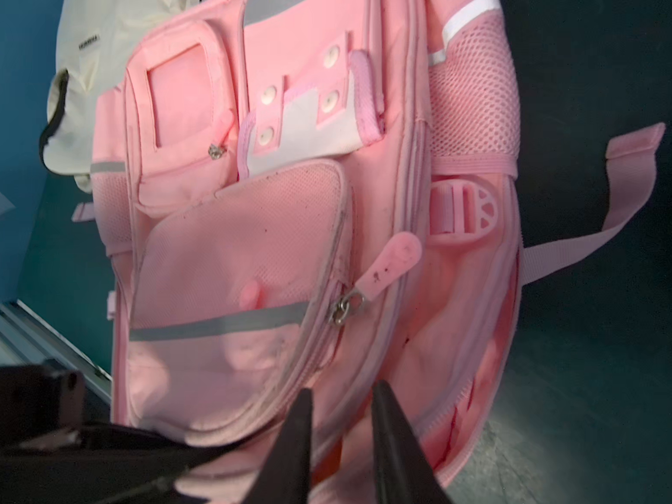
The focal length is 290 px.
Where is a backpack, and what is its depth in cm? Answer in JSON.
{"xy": [306, 146], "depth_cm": 17.6}
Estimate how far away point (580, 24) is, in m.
0.192
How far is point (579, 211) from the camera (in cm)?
17.9
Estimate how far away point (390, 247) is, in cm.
12.2
